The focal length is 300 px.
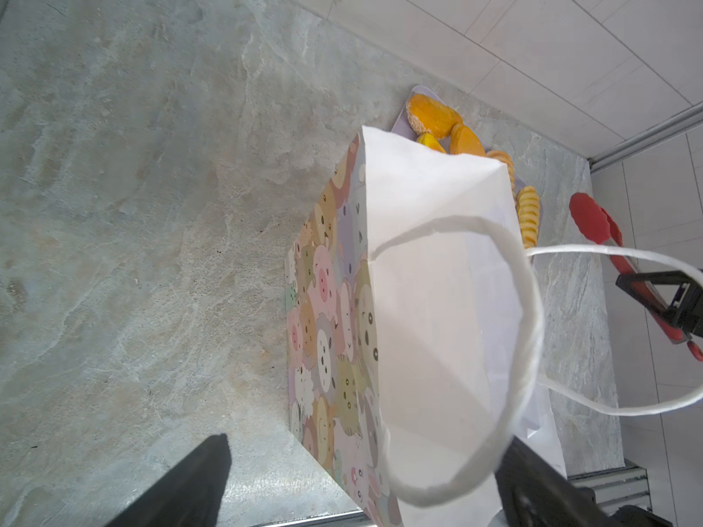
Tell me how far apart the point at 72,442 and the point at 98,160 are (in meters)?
0.273

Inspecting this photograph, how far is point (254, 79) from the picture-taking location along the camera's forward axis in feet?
1.463

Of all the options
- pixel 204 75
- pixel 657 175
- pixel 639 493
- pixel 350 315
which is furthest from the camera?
pixel 657 175

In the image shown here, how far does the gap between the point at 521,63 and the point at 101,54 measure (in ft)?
2.306

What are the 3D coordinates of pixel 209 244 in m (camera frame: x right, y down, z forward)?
(-0.174, -0.021, 0.373)

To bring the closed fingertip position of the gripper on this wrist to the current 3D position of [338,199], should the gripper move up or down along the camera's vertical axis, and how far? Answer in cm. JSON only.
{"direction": "up", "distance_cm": 9.3}

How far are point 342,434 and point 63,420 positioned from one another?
0.933 ft

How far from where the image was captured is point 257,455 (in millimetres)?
344

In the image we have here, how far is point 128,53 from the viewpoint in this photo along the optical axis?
38.4 centimetres

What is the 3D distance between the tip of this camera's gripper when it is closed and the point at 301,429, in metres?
0.255

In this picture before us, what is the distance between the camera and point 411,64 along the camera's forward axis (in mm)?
590

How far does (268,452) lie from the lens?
1.142ft

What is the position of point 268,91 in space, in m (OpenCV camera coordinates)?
(-0.122, -0.236, 0.451)

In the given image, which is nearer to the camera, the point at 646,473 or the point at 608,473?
the point at 608,473

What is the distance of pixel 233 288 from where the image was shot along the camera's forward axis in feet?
1.223

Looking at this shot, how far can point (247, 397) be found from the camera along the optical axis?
0.353 metres

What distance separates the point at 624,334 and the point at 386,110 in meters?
0.790

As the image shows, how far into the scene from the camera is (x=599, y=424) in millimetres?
616

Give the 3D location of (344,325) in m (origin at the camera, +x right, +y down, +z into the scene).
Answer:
(-0.004, 0.038, 0.187)

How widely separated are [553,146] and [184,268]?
0.877 meters

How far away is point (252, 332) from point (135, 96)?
0.301 meters

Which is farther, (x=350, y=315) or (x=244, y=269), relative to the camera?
(x=244, y=269)

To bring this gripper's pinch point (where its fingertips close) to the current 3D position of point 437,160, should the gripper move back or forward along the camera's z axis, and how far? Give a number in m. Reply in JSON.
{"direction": "forward", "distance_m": 0.088}

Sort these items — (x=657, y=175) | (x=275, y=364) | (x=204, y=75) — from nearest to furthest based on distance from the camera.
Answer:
1. (x=275, y=364)
2. (x=204, y=75)
3. (x=657, y=175)

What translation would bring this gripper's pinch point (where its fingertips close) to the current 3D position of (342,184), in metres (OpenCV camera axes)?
(-0.009, -0.100, 0.094)

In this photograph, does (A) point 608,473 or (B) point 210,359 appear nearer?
(B) point 210,359

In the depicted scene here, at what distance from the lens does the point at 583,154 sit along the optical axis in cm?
82.0
